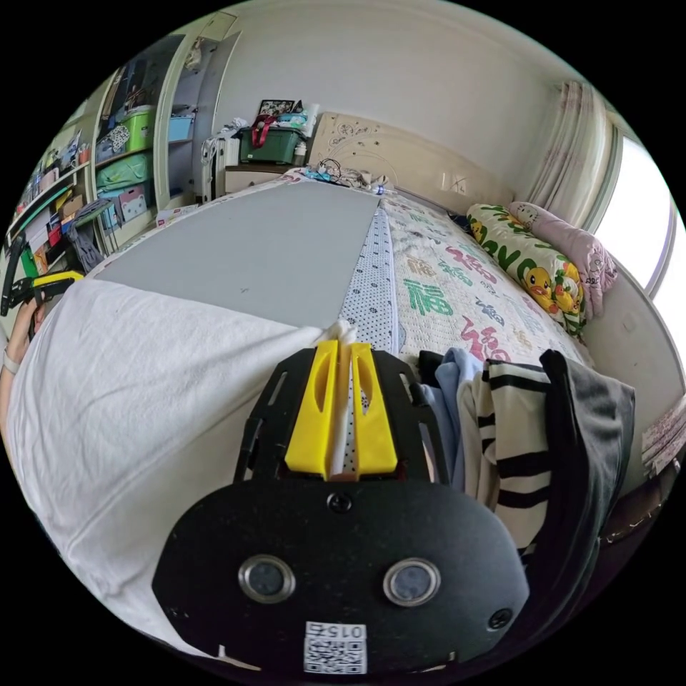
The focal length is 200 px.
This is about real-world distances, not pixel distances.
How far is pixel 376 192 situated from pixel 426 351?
4.257 ft

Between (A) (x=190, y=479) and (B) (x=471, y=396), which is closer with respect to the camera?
(A) (x=190, y=479)

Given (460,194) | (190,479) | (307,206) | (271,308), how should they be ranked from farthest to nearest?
(460,194) → (307,206) → (271,308) → (190,479)

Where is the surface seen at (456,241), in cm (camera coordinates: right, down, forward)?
(52.0, -48.6, 76.9)

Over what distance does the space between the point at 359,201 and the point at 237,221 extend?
0.639 m

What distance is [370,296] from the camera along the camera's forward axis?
0.290 metres

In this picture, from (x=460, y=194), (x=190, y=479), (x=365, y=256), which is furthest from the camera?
(x=460, y=194)

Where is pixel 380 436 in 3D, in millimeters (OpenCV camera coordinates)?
(13, 32, 66)

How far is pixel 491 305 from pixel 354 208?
56.8 cm

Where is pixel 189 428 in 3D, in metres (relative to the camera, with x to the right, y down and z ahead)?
(-0.112, 0.059, 0.115)

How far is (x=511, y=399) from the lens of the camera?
0.331 ft

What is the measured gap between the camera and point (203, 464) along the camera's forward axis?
0.106 metres

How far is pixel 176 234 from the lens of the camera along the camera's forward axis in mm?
280

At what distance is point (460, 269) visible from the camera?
504mm

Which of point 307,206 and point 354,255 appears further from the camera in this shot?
point 307,206

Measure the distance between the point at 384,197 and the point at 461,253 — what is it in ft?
2.442

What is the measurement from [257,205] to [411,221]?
2.197 ft

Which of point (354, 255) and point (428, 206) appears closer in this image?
point (354, 255)

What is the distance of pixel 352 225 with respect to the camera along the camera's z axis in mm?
490

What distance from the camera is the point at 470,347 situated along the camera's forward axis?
287 millimetres

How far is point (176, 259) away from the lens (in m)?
0.232

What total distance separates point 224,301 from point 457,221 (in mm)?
1687

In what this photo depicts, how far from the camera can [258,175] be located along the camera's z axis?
1.078m
